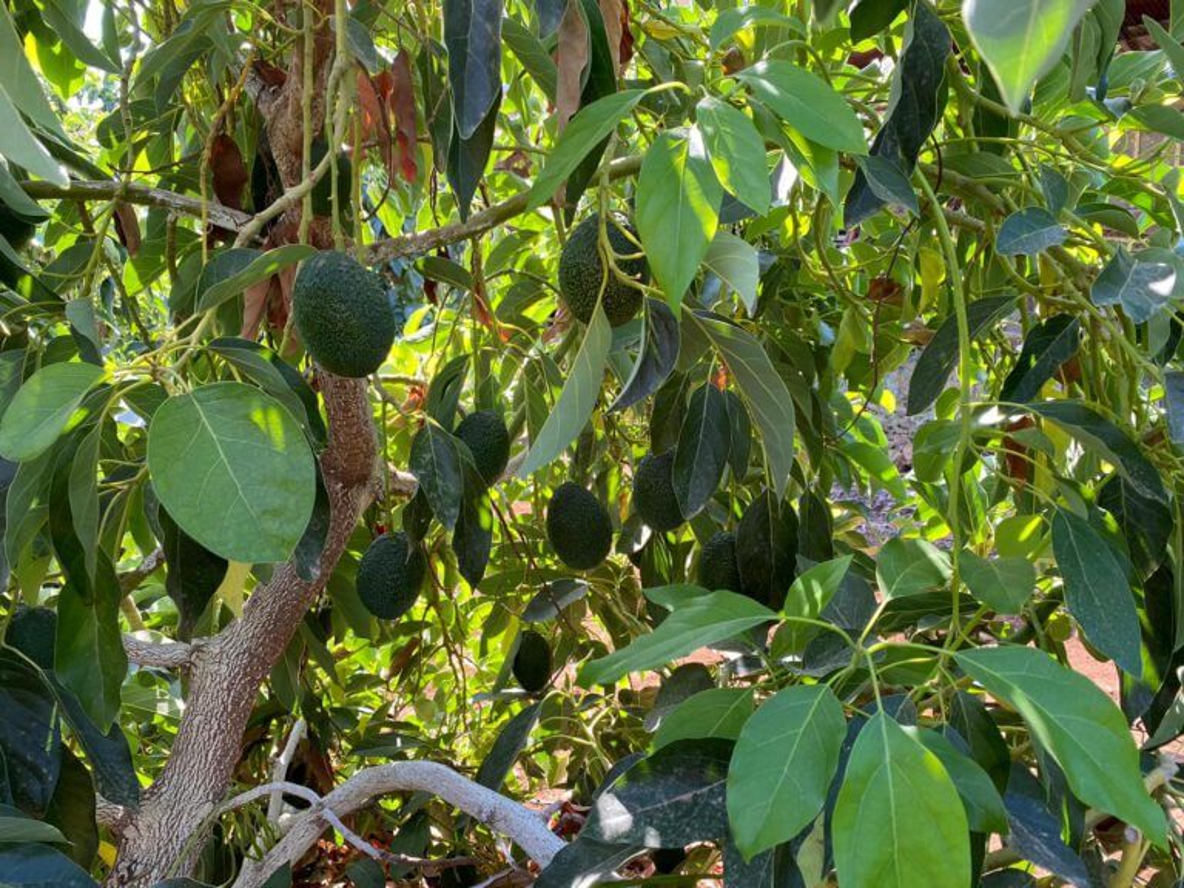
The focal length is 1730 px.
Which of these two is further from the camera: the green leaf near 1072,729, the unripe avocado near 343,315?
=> the unripe avocado
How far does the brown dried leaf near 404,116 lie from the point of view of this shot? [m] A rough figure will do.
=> 1.4 m
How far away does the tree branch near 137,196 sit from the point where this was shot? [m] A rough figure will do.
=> 1.5 m
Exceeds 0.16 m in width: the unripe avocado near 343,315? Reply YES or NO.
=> NO
